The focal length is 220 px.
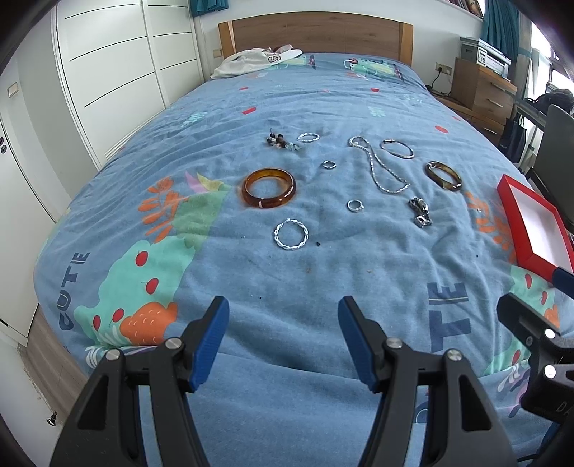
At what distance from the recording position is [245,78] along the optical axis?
3.096 feet

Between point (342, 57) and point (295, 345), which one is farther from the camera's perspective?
point (342, 57)

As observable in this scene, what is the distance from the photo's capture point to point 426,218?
0.25 meters

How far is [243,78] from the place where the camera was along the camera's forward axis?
0.95 metres

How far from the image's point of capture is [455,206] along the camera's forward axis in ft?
0.83

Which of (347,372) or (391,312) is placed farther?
(391,312)

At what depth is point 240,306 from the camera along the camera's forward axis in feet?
0.67

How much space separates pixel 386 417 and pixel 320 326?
0.15 m

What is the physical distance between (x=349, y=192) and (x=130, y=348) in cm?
33.6

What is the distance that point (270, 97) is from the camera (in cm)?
59.2

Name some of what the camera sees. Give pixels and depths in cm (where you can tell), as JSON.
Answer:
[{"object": "silver chain", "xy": [380, 166]}, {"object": "twisted silver hoop", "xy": [291, 234]}, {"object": "blue bedspread", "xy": [287, 280], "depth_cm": 22.0}, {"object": "red box", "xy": [535, 226]}, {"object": "amber bangle", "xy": [269, 188]}, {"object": "dark brown bangle", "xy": [443, 176]}]

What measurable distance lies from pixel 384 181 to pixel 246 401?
0.32 m

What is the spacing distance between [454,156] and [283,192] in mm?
394

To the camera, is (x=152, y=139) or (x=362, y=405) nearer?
(x=362, y=405)

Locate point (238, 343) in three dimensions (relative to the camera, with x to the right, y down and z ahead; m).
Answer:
(-0.041, 0.091, 0.182)

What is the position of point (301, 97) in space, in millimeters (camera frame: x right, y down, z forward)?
(53, -447, 574)

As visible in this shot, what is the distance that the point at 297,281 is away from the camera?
21.9 centimetres

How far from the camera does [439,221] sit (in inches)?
9.52
